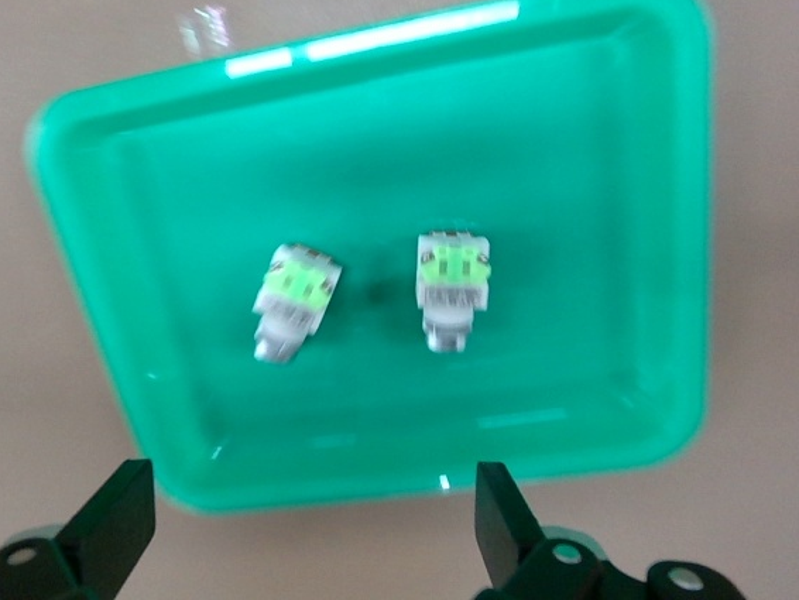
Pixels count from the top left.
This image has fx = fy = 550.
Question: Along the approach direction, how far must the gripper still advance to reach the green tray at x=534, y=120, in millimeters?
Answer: 128 mm

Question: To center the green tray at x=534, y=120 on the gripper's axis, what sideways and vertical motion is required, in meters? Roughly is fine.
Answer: 0.10 m right, 0.13 m up

